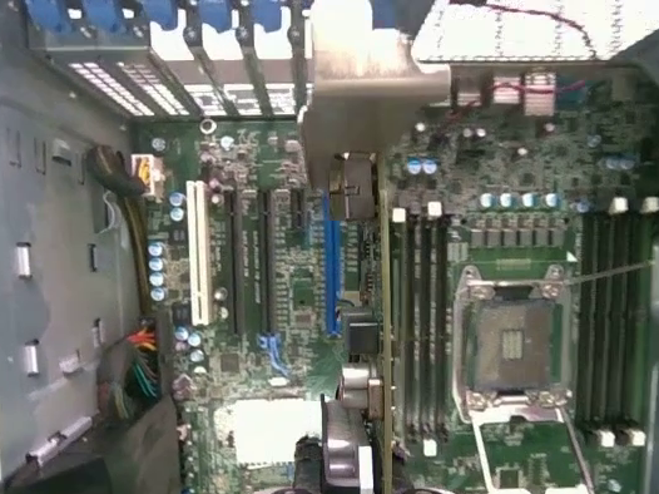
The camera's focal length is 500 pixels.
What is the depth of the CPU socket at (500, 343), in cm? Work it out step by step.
True size: about 7.7 cm
Endpoints: (454, 343), (570, 343)
Size in pixels = 570 - 454 = 116 px
Depth = focal length * true size / size in pixels = 500 * 7.7 / 116 = 33.2 cm
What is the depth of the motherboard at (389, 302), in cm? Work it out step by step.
True size: about 31.4 cm
Endpoints: (153, 300), (646, 306)
Size in pixels = sqrt((646 - 153)^2 + (306 - 300)^2) = 493 px
Depth = focal length * true size / size in pixels = 500 * 31.4 / 493 = 31.8 cm
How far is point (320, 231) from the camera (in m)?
0.31
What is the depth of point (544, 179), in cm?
30.8
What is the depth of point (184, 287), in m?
0.31
